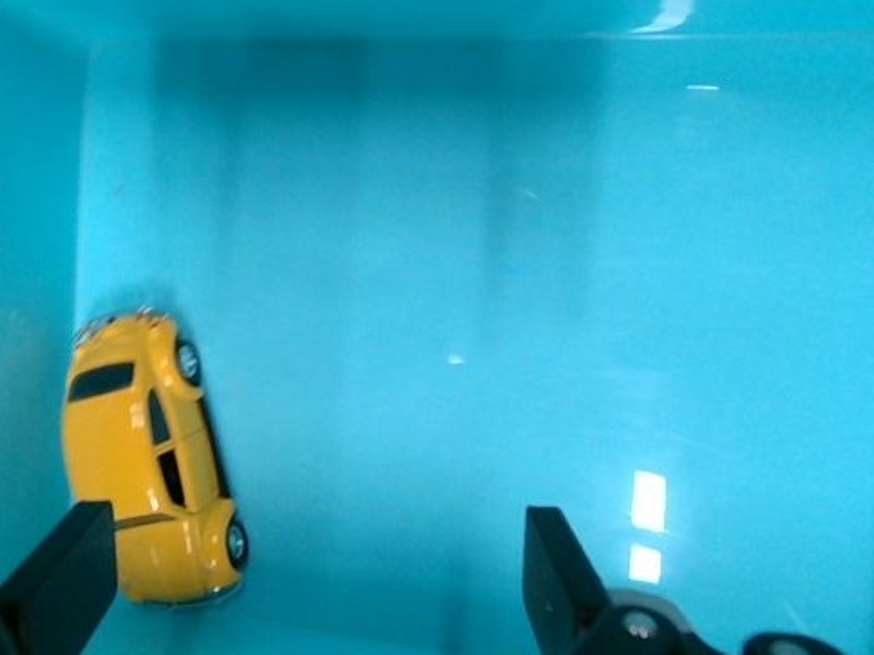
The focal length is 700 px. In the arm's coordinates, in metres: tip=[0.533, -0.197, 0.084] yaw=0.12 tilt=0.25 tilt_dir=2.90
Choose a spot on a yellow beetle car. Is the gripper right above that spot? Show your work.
Yellow beetle car: pixel (136, 426)
Spot straight below the gripper: (395, 427)
Error right in the image ≈ -0.080 m
Error up in the image ≈ 0.007 m
Image right, in the arm's axes = (cos(yaw), sin(yaw)) = (cos(0.12), sin(0.12)) = (0.993, 0.120)
Image up, in the arm's axes = (-sin(yaw), cos(yaw)) = (-0.120, 0.993)
Move = error right × image right + error up × image up = -0.080 × (0.993, 0.120) + 0.007 × (-0.120, 0.993) = (-0.080, -0.003) m
Target = tip + move = (0.533, -0.197) + (-0.080, -0.003) = (0.453, -0.200) m
Length of the move = √((-0.080)² + (-0.003)²) = 0.080 m
Lined up (within 0.02 m)? 0.080 ≥ 0.02, so no
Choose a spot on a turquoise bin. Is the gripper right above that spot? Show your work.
Turquoise bin: pixel (518, 156)
Spot straight below the gripper: (395, 427)
Error right in the image ≈ 0.044 m
Error up in the image ≈ 0.093 m
Image right, in the arm's axes = (cos(yaw), sin(yaw)) = (cos(0.12), sin(0.12)) = (0.993, 0.120)
Image up, in the arm's axes = (-sin(yaw), cos(yaw)) = (-0.120, 0.993)
Move = error right × image right + error up × image up = 0.044 × (0.993, 0.120) + 0.093 × (-0.120, 0.993) = (0.033, 0.098) m
Target = tip + move = (0.533, -0.197) + (0.033, 0.098) = (0.566, -0.099) m
Length of the move = √(0.033² + 0.098²) = 0.103 m
Lined up (within 0.02 m)? 0.103 ≥ 0.02, so no
